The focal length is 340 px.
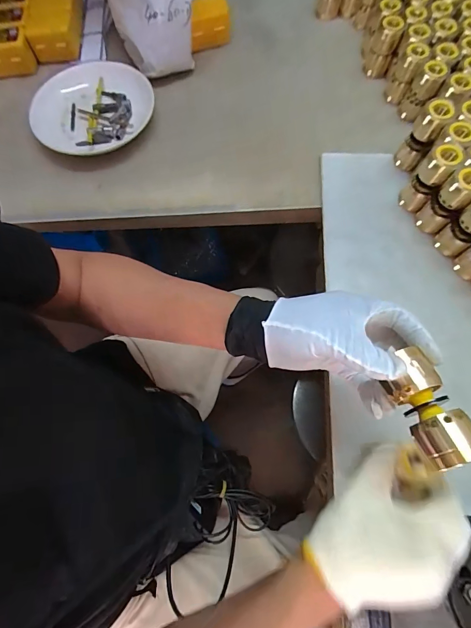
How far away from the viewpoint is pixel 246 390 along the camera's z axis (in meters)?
1.183

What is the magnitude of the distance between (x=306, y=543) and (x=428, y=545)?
3.75 inches

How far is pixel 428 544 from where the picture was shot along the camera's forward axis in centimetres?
26.9

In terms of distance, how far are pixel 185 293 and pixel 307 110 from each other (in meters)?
0.451

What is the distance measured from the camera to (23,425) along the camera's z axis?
0.381m

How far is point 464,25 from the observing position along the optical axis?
0.568 metres

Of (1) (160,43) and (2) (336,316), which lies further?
(1) (160,43)

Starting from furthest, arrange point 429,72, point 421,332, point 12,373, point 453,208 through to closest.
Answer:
point 429,72
point 453,208
point 12,373
point 421,332

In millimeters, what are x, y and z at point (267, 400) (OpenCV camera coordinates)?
(103, 304, 1168)

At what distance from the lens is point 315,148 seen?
23.02 inches

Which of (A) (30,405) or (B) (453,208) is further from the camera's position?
(B) (453,208)

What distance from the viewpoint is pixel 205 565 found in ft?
1.593

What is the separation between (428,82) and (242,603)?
0.704 meters

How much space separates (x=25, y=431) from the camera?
38.2 centimetres

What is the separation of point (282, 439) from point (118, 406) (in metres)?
0.813

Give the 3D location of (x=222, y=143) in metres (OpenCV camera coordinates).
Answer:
(-0.025, -0.268, 0.542)

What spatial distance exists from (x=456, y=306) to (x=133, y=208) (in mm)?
483

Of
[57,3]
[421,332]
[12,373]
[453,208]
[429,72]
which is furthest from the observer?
[57,3]

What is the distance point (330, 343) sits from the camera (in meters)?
0.280

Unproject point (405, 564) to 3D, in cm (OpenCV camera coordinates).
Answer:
(13.0, 19.6, 26.6)

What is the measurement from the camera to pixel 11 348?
1.203 feet

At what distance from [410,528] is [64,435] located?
37.5cm

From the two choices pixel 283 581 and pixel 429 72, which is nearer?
pixel 283 581
